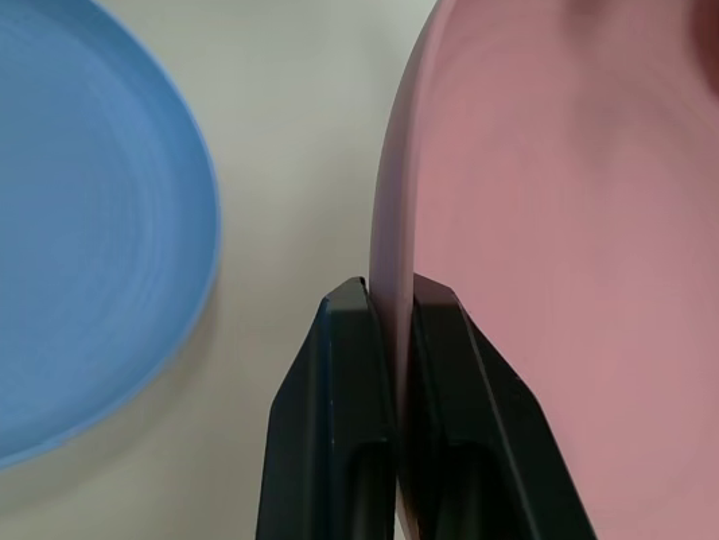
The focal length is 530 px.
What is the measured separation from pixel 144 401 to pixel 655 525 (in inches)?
6.14

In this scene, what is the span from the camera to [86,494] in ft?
0.513

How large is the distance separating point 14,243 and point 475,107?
158mm

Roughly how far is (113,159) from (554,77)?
0.165 meters

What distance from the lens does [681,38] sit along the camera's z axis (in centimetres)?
16.5

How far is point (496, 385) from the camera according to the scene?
7.0cm

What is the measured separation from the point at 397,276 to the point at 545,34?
9.9 centimetres

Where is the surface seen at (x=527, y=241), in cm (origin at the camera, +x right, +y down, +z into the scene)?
(4.4, -0.8, 14.2)

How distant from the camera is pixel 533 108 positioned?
0.474 feet

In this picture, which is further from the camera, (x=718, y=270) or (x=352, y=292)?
(x=718, y=270)

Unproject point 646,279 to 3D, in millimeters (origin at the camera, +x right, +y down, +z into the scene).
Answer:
(91, 3, 173)

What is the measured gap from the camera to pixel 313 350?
7.4 centimetres

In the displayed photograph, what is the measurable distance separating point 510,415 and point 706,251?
15.3 centimetres

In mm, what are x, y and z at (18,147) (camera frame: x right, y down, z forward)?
(-127, -46, 188)

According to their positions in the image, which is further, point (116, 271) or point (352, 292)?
point (116, 271)

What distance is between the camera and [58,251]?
185 mm

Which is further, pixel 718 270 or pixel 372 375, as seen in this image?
pixel 718 270

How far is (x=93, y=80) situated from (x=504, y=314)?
0.185 meters

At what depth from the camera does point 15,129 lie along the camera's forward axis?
0.189 meters

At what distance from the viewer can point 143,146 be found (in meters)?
0.214

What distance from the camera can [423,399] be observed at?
69 millimetres
